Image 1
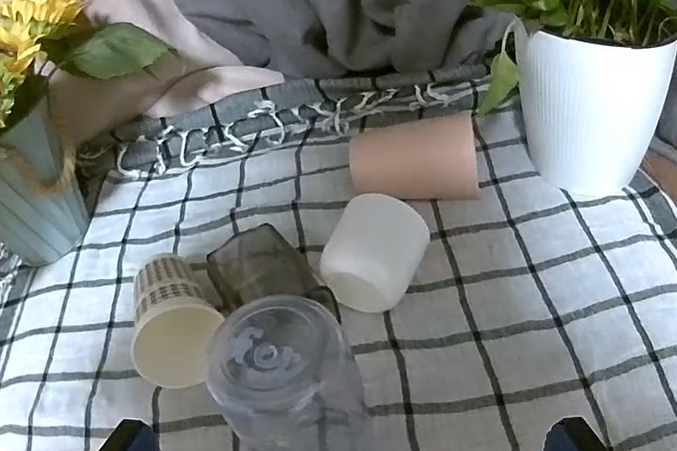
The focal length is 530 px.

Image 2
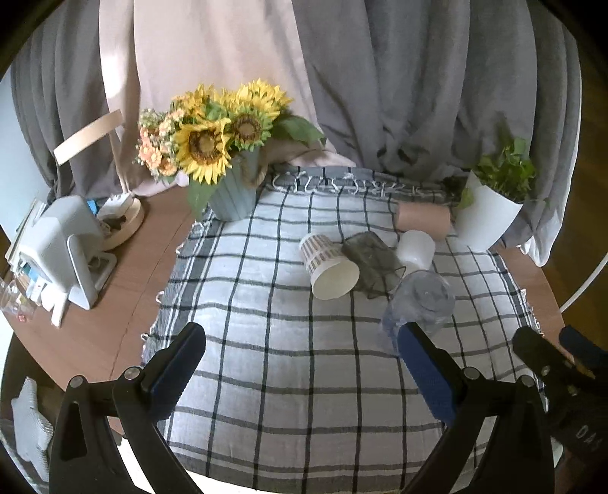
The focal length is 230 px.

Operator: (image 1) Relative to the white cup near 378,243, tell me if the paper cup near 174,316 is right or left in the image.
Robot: left
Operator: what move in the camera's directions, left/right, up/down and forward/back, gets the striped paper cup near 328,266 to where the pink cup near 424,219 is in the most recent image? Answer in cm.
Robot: 20.2 centimeters to the right / 8.4 centimeters up / 9.9 centimeters forward
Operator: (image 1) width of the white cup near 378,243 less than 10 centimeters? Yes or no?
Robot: yes
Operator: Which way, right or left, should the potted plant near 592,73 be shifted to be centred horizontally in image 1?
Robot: left
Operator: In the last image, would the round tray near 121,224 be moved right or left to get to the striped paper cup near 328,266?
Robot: right
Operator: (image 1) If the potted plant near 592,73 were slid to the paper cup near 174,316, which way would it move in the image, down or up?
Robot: down
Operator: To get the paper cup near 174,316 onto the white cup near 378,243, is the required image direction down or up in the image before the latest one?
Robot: up
